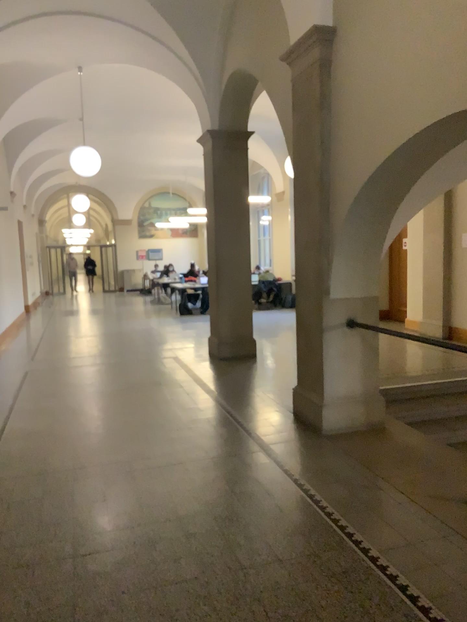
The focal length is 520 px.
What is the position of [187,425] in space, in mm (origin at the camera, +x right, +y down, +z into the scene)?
(-400, 1073, 4621)

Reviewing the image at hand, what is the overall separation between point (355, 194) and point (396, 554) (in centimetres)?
246

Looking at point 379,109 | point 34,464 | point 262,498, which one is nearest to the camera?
point 262,498

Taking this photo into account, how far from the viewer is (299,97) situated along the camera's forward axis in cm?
435

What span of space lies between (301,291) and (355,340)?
0.62m

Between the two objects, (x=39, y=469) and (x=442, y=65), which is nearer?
(x=442, y=65)

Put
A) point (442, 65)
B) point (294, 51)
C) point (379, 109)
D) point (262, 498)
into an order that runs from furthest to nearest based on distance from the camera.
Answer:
point (294, 51) > point (379, 109) > point (262, 498) > point (442, 65)

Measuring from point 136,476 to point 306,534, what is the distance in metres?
1.33

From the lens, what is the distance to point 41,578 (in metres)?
2.52

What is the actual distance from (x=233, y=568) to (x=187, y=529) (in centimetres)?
45

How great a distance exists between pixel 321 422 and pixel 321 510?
136cm

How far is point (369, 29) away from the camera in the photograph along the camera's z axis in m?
3.61

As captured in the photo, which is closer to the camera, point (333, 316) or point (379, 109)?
point (379, 109)

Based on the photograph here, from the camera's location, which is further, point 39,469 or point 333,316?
point 333,316

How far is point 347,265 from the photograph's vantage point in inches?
170

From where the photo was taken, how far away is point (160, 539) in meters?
2.82

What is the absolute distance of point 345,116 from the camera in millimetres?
3986

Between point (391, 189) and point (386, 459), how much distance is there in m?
2.00

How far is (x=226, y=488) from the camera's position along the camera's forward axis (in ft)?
11.2

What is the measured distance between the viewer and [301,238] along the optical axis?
4.47 m

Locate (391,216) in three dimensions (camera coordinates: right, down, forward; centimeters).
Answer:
(129, -71, 422)

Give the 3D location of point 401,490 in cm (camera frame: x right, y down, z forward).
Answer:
(106, 117, 328)

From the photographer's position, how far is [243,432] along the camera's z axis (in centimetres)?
444
